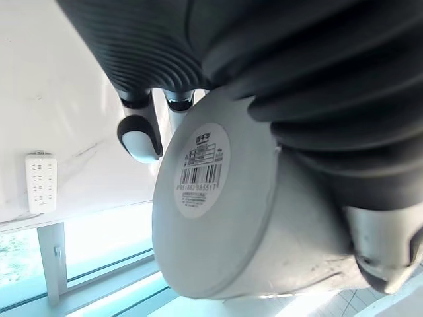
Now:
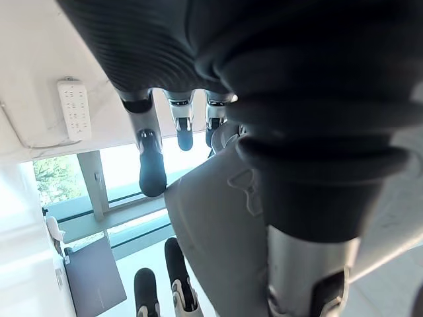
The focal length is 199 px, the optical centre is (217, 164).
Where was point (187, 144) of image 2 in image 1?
moved
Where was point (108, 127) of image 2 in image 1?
[76, 197]
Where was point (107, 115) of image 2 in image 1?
[77, 186]
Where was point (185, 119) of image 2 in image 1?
moved
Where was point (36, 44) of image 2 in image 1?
[8, 120]
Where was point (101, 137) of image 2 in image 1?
[67, 208]
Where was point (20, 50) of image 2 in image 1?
out of view
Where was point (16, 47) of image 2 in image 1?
out of view
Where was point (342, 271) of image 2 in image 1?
moved
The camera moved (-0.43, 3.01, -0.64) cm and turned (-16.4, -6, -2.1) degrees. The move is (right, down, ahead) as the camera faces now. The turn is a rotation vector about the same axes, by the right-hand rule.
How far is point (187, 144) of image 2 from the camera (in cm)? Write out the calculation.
In image 1: it moved, so can't triangulate
Depth by eye ≈ 20.8 cm
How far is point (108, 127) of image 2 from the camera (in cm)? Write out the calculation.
In image 1: (76, 197)
Lens distortion: small
Without the rotation = (76, 197) rotated by (16.4, 6, 2.1) degrees = (106, 135)
Parallax in y = 135 - 127 = 8 px, too small to triangulate
Depth by eye ≈ 70.5 cm
